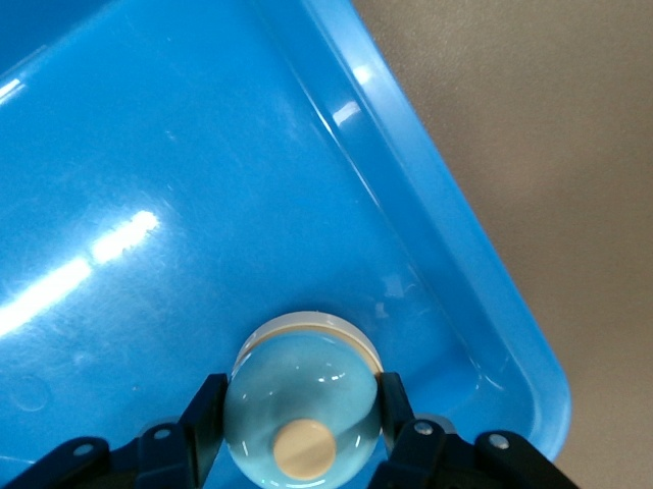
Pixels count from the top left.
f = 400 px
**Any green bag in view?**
No

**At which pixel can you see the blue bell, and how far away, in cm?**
(303, 409), 12cm

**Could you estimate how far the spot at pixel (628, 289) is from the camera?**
17cm

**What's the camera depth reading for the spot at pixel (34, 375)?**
17cm

